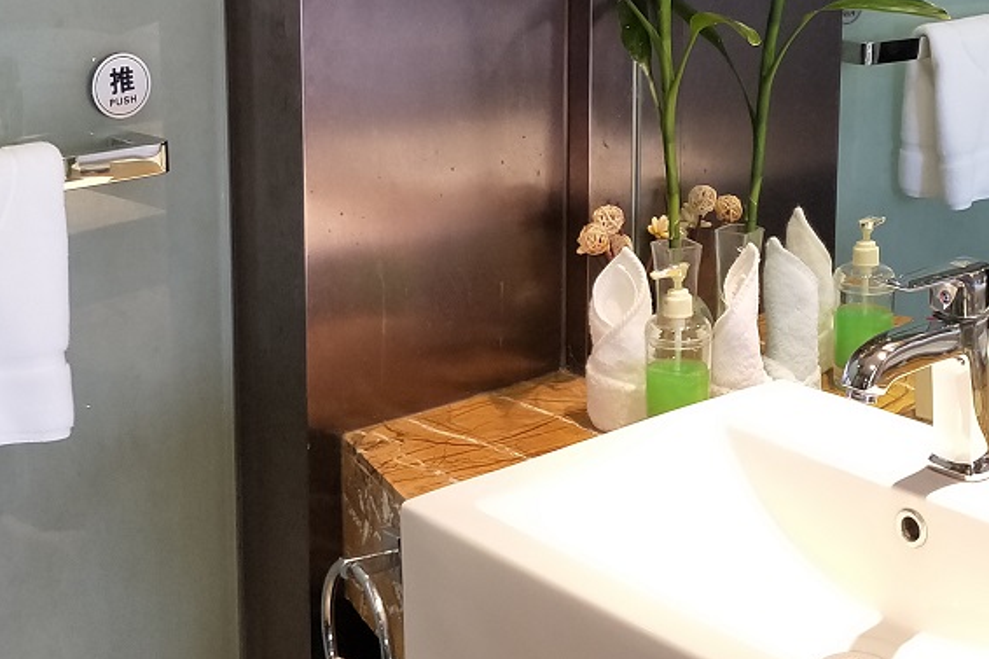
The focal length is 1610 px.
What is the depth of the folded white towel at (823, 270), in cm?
175.5
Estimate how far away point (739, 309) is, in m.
1.603
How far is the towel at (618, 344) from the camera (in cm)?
162.2
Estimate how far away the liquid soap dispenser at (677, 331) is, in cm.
151.7
